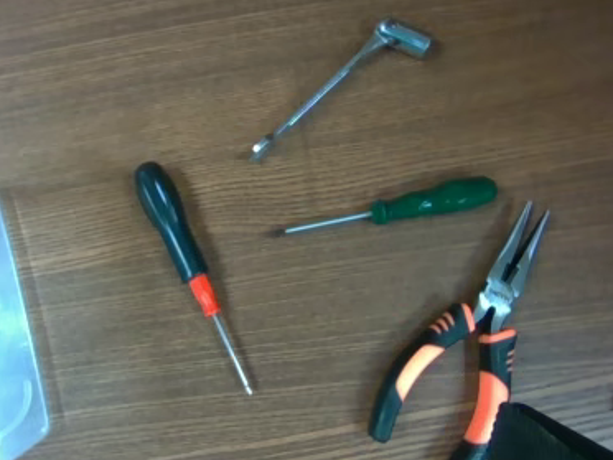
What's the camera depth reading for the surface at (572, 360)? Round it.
13 in

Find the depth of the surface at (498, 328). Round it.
13 in

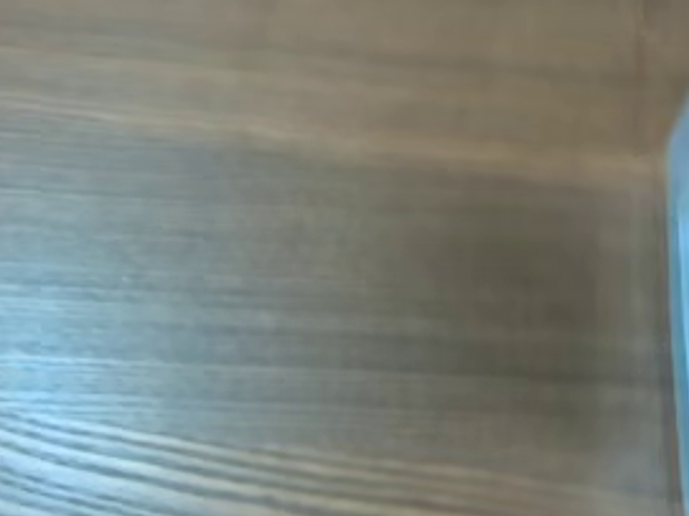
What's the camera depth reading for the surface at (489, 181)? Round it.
13 in

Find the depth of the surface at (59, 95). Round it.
14 in

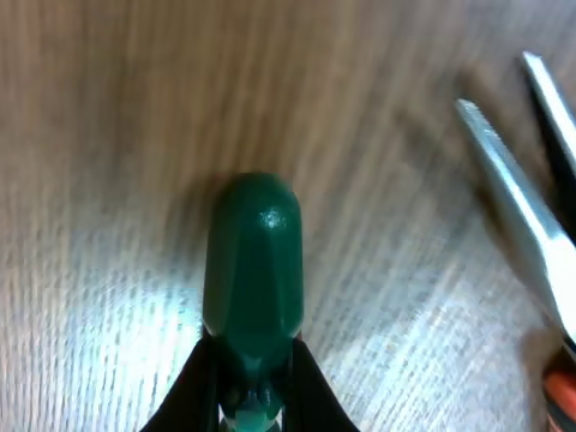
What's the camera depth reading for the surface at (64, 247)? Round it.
3 in

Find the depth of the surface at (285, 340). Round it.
3 in

